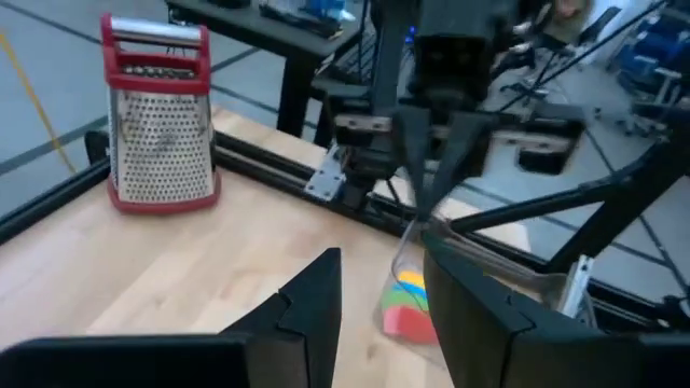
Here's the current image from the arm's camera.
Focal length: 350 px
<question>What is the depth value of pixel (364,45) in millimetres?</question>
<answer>The z-distance from the camera to pixel (364,45) is 1002 millimetres.</answer>
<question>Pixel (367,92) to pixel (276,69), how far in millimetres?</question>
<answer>In the real scene, pixel (367,92) and pixel (276,69) are separated by 3150 millimetres, point to point.</answer>
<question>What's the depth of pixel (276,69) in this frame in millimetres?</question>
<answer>From the lens, pixel (276,69) is about 3158 millimetres away.</answer>
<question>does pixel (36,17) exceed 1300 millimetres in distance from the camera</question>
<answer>Yep.</answer>
